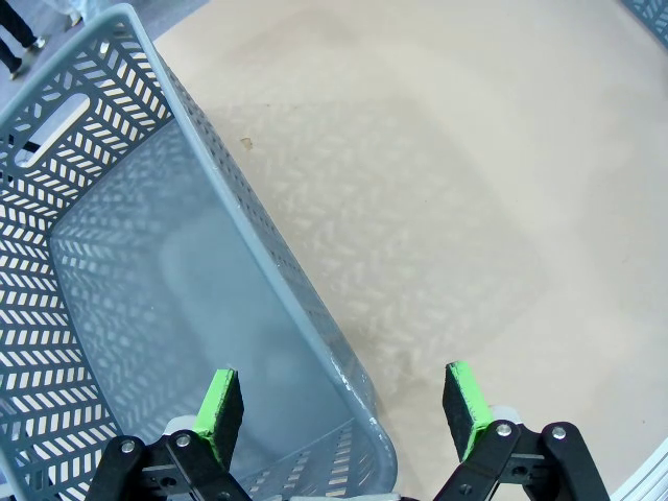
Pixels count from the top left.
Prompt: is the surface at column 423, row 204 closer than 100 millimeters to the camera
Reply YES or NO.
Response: NO.

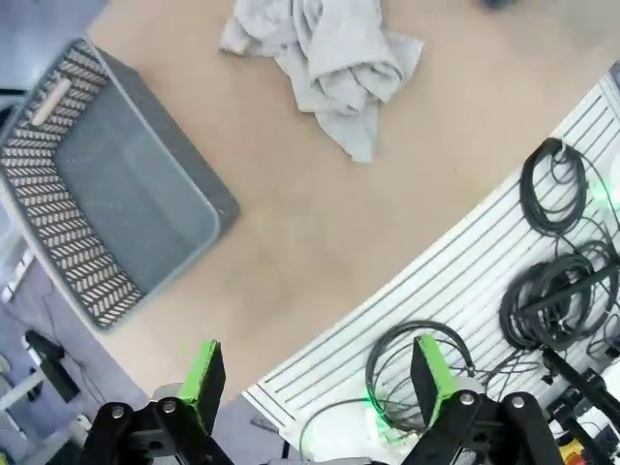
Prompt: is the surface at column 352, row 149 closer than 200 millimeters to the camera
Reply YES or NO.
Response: NO.

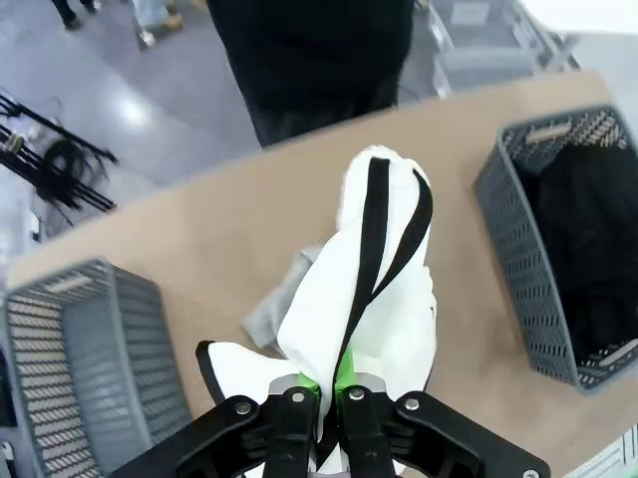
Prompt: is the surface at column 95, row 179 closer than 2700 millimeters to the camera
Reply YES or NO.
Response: YES.

